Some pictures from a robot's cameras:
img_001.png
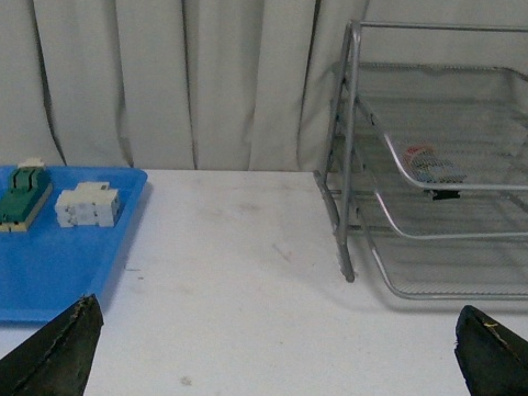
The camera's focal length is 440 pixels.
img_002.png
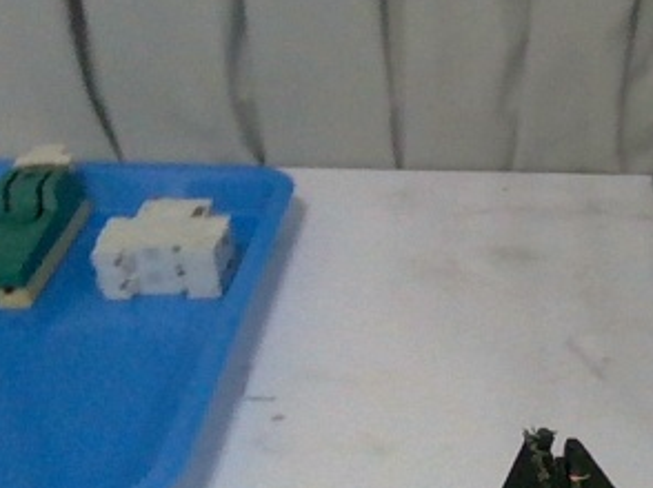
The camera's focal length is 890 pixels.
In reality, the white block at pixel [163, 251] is eight centimetres wide.
